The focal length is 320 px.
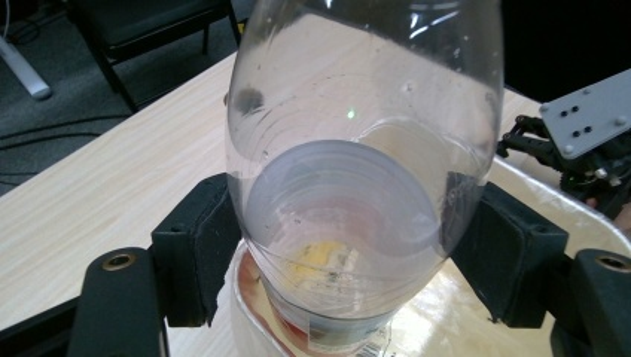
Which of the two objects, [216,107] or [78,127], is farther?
[78,127]

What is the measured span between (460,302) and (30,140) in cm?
150.7

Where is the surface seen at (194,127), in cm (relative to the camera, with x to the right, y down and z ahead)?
(-15.0, -6.4, 40.3)

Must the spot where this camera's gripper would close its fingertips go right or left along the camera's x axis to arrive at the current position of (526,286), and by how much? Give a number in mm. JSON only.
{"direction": "right", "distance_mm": 36}

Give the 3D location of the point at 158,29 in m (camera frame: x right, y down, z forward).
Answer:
(-0.447, -0.429, 0.920)

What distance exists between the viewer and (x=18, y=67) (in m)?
1.354

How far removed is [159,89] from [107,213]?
112.3 cm

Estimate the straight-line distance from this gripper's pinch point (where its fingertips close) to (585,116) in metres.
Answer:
0.235

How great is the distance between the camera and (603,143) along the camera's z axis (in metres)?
0.232

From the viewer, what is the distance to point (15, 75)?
135.8 cm

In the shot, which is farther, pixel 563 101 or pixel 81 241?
pixel 81 241

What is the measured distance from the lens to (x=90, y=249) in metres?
0.309

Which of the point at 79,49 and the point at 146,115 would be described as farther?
the point at 79,49

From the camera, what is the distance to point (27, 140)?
3.881 feet

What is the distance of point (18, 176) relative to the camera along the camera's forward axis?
1.096m

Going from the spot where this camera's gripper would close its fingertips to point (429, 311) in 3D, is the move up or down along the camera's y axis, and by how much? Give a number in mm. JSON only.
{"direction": "down", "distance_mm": 107}

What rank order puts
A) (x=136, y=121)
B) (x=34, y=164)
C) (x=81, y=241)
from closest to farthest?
(x=81, y=241)
(x=136, y=121)
(x=34, y=164)

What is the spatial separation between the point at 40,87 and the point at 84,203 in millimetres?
1344

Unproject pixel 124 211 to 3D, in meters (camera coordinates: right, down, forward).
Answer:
(-0.197, 0.036, 0.333)

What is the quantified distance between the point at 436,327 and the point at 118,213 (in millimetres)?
324

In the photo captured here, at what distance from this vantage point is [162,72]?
4.476ft

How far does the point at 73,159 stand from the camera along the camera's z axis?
37.0cm

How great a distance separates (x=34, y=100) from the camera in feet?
4.268

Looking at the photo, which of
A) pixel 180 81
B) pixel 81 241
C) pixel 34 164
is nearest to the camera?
pixel 81 241

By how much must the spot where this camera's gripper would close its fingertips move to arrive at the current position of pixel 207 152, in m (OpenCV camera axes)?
(-0.136, -0.037, 0.268)

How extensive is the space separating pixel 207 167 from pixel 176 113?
102mm

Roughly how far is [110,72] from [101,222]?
31.80 inches
